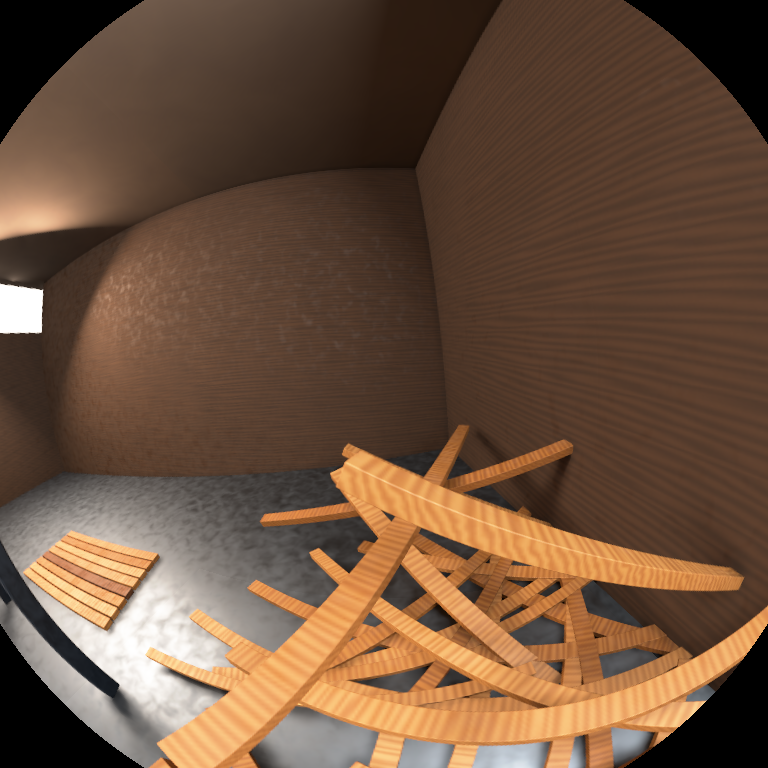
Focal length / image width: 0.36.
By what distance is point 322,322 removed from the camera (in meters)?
1.533

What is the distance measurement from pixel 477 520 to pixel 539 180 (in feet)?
2.868

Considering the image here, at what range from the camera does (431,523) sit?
0.208 meters

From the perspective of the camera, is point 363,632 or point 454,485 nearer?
point 363,632

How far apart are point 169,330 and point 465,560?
2012 mm

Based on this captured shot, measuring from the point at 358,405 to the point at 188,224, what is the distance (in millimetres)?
1730

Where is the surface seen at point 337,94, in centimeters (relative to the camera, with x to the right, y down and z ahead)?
(-21.6, -134.6, 73.8)

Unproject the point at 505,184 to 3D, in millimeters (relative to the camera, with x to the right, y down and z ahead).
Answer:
(421, -692, 703)

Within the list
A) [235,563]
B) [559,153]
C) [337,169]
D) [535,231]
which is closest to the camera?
[559,153]

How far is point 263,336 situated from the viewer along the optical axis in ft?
4.892

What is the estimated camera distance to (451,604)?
1.548 feet

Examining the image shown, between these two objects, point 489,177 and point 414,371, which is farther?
point 414,371

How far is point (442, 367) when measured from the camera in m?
1.668

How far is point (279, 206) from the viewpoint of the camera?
54.86 inches

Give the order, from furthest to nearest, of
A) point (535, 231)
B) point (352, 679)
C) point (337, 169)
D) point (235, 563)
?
point (337, 169)
point (235, 563)
point (535, 231)
point (352, 679)

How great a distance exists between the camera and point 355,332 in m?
1.568

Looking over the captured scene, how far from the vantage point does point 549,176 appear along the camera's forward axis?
0.504 metres

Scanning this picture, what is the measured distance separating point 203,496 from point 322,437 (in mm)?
835

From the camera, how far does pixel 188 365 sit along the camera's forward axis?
1.433m

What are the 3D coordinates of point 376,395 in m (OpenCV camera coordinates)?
(-0.045, 0.069, 1.630)

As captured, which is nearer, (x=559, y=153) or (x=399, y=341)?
(x=559, y=153)

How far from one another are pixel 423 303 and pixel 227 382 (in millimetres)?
1300

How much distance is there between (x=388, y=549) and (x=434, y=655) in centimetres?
23.8
